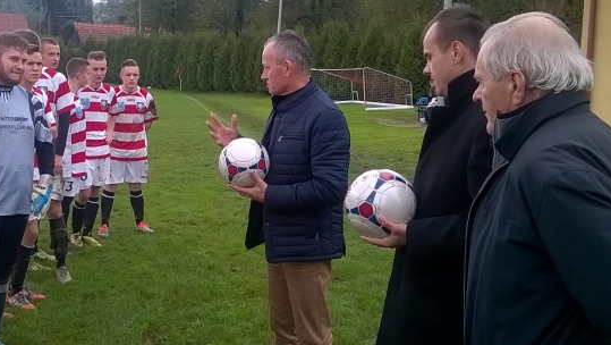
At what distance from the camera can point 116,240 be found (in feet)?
29.4

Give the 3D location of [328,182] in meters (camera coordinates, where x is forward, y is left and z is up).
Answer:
(4.02, -0.12, -0.05)

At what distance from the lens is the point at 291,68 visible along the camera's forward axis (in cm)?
417

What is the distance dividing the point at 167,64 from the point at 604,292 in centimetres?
4736

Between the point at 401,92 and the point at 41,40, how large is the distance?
963 inches

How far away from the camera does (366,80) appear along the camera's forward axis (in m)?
33.4

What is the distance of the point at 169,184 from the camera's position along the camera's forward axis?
12.7 m

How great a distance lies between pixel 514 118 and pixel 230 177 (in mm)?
2177

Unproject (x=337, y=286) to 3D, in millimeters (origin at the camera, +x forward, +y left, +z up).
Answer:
(7175, -294, -1074)

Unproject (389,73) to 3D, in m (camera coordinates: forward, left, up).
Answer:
(34.09, -3.73, 4.45)

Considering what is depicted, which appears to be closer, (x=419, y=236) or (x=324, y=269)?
(x=419, y=236)

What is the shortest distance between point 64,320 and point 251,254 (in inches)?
104

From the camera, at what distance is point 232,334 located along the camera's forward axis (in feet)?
19.5

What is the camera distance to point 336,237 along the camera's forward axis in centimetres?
423

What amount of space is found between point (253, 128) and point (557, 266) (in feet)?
64.5

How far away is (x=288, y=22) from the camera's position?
162ft

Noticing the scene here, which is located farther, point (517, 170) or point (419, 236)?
point (419, 236)

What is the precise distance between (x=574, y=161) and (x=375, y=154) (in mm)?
13594

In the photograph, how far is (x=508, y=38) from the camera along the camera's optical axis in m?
2.31

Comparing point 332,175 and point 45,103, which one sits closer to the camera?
point 332,175

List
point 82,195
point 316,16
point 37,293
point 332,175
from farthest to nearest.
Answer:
point 316,16
point 82,195
point 37,293
point 332,175

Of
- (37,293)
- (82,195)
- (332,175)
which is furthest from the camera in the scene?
(82,195)

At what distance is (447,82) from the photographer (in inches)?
128
